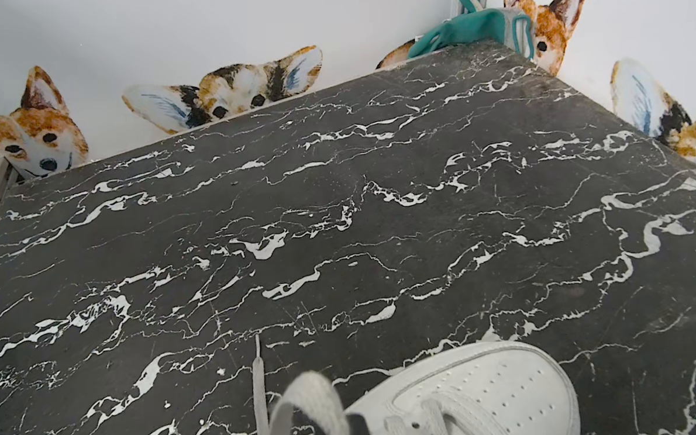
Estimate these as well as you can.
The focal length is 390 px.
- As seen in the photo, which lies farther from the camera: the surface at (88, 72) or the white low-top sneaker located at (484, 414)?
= surface at (88, 72)
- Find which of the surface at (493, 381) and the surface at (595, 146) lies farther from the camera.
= surface at (595, 146)
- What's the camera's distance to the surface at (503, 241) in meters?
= 0.355
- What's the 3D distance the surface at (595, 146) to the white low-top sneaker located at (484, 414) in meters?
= 0.334
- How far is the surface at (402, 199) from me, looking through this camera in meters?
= 0.404
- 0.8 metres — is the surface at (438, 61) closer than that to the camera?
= yes
